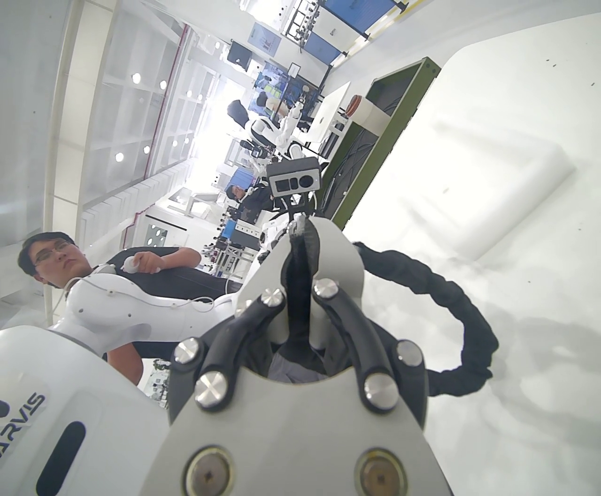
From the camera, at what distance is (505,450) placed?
20.2cm

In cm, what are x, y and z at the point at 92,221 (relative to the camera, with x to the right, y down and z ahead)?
(-410.3, -35.4, 418.0)

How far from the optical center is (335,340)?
8.0cm

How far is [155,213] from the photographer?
5.835 m

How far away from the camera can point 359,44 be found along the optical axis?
3.768 m

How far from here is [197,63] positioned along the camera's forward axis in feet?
17.059

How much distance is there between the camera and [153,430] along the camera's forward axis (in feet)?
0.856

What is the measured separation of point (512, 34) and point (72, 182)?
552.9cm

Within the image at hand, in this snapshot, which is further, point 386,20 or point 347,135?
point 386,20

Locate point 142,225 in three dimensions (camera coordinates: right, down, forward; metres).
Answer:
(-4.215, -0.365, 5.802)

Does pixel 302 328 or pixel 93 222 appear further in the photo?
pixel 93 222

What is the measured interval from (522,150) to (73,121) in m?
5.401

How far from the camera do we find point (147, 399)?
0.294 m

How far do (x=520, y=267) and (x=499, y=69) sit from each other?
0.364 metres

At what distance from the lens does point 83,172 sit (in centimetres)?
368.3

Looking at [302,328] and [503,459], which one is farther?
[503,459]

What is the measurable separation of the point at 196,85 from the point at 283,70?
2451 millimetres
